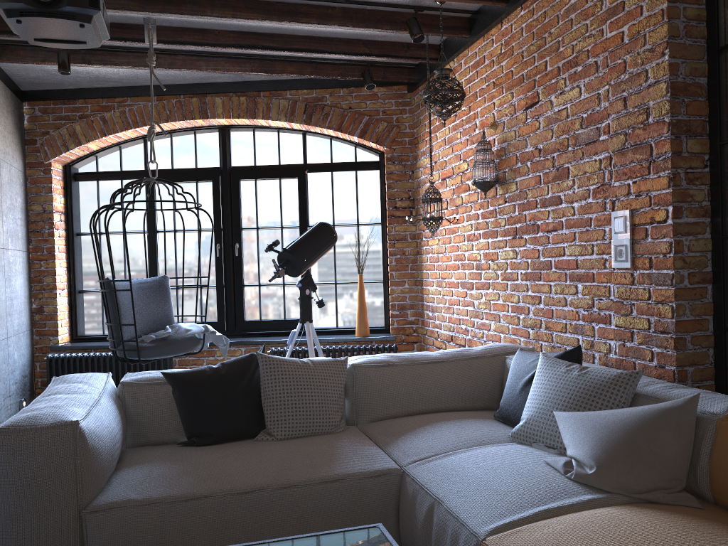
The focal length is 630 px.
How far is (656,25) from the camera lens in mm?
2587

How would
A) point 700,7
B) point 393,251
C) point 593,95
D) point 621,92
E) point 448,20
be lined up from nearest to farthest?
point 700,7
point 621,92
point 593,95
point 448,20
point 393,251

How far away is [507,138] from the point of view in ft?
12.5

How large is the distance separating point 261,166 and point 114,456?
377cm

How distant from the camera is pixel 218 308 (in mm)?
5699

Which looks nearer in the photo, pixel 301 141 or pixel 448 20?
pixel 448 20

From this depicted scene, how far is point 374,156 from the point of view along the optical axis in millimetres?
43144

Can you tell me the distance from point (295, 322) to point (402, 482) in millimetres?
3448

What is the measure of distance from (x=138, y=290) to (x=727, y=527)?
3523mm

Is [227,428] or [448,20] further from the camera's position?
[448,20]

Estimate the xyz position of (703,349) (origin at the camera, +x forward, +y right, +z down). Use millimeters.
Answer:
(2583, 1391, 296)

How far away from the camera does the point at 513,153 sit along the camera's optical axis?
147 inches

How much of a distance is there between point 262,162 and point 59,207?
3829cm

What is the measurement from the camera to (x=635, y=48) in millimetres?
2705

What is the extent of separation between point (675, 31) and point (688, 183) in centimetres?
61

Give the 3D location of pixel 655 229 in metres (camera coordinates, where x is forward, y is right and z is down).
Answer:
(2.63, 1.21, -0.20)

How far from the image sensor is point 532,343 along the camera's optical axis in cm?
360

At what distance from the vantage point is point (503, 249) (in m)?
3.90

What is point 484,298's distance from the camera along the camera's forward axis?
13.7 ft

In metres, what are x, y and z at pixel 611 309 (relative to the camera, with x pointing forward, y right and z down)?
(2.92, 1.15, 0.15)

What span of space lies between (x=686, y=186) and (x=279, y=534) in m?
2.07

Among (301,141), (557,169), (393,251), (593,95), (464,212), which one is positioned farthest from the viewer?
(301,141)

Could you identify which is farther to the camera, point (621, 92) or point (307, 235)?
point (307, 235)
